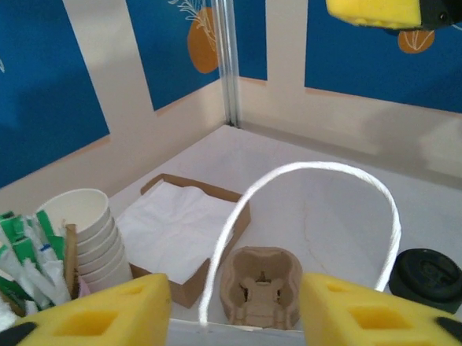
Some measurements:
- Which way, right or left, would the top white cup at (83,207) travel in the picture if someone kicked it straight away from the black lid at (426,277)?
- Left.
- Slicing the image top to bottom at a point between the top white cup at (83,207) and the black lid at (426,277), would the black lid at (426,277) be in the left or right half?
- Right.
